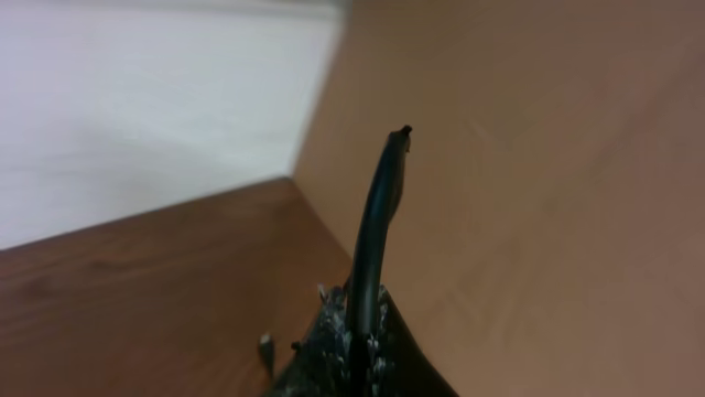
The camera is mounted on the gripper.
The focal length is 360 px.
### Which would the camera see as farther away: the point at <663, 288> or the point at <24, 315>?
the point at <24, 315>

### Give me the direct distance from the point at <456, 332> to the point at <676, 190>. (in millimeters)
370 millimetres

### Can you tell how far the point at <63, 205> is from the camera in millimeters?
534 millimetres

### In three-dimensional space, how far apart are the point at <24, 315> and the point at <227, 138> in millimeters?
383 millimetres

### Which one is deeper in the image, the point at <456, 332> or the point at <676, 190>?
the point at <456, 332>

